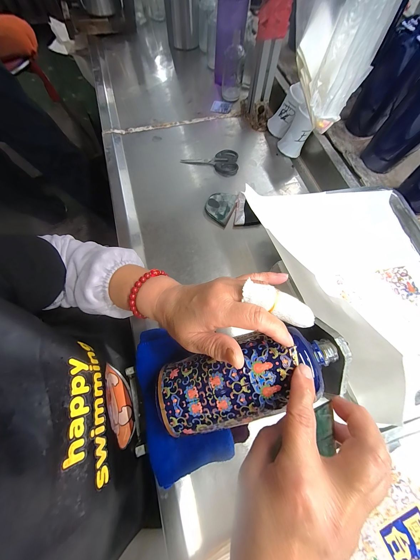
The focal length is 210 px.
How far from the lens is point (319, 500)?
124mm

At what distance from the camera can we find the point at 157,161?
0.49 m

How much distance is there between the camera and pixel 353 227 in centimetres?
36.3

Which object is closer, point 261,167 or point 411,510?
point 411,510

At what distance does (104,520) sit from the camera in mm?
193

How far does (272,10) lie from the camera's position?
0.39 meters

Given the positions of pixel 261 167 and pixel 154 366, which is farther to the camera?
pixel 261 167

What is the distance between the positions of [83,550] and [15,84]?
1.09 m

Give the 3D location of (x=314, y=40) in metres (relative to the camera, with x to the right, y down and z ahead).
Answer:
(0.134, -0.307, 0.266)

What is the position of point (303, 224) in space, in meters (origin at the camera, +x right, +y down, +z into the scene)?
(0.157, -0.093, 0.348)

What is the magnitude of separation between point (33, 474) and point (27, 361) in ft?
0.28

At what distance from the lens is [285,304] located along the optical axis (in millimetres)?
187

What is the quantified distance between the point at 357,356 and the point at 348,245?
8.03 inches

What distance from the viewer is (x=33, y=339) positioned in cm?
19.4

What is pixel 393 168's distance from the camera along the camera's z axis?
0.45 meters

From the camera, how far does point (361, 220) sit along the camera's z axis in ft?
1.21

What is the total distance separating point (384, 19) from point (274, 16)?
297 mm

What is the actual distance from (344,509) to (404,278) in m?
0.35

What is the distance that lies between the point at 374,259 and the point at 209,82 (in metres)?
0.67

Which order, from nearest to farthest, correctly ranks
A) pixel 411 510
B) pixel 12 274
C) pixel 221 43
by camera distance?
pixel 12 274, pixel 411 510, pixel 221 43

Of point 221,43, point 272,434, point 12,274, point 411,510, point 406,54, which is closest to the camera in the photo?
point 272,434

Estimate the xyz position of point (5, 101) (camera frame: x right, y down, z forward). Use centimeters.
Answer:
(-65.4, -57.3, 66.3)

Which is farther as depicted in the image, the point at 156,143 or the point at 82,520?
the point at 156,143
